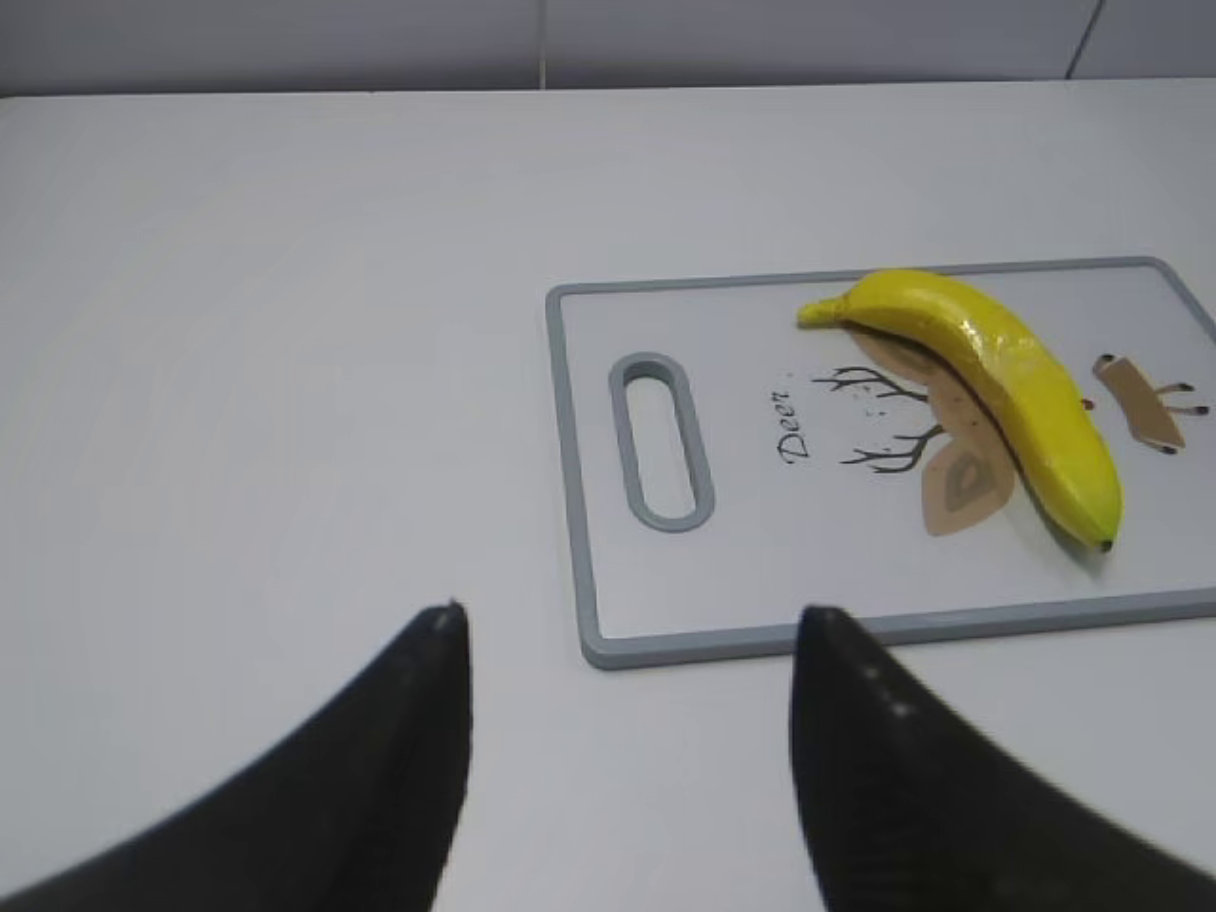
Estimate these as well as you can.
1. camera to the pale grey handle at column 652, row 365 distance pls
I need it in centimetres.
Roughly 48.6cm from the viewpoint.
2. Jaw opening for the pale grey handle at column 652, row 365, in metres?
Just about 0.040m.
